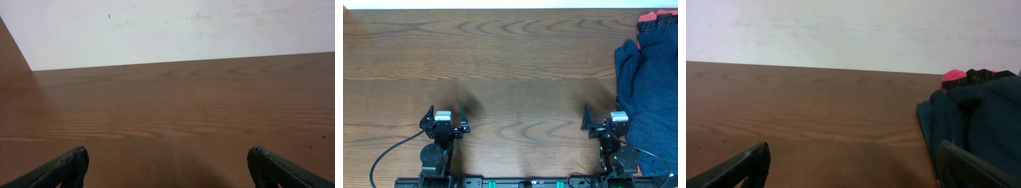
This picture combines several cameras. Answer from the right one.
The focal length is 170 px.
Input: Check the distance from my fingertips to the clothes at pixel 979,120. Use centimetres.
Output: Approximately 35.1cm
